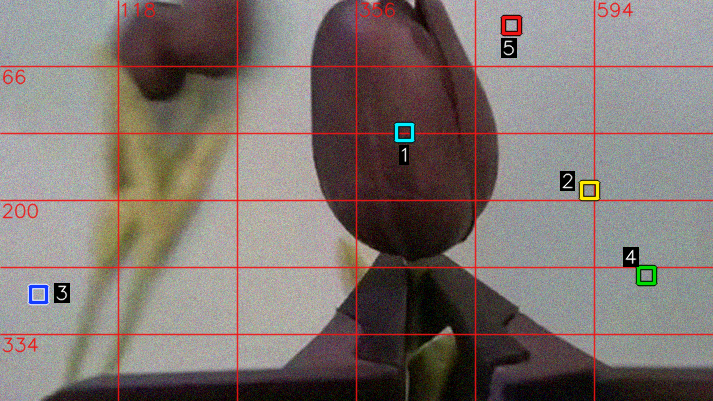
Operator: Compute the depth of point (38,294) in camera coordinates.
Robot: From the viewpoint of this photo, point (38,294) is 30.8 cm away.
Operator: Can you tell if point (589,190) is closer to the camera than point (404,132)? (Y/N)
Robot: N
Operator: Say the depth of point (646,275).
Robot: The camera sees point (646,275) at a depth of 15.7 cm.
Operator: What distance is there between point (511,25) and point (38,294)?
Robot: A straight line from point (511,25) to point (38,294) would be 31.7 cm long.
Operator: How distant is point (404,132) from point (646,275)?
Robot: The segment joining point (646,275) and point (404,132) has a length of 12.8 cm.
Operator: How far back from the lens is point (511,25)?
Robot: As far as I can tell, point (511,25) is 17.0 cm from the camera.
